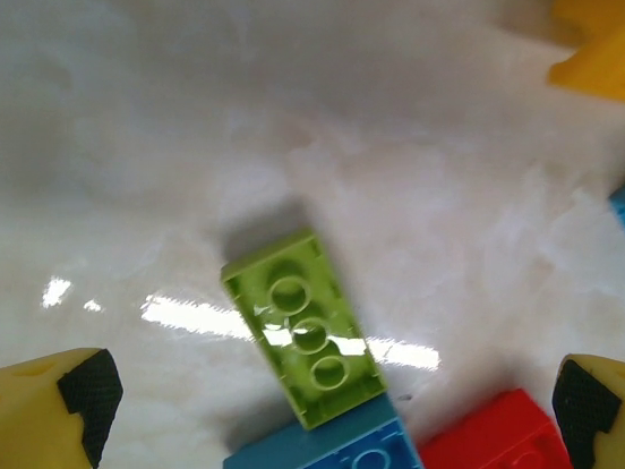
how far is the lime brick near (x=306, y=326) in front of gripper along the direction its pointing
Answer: The lime brick near (x=306, y=326): 46 millimeters.
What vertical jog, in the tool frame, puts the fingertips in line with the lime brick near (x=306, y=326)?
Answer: Move the gripper 27 millimeters down.
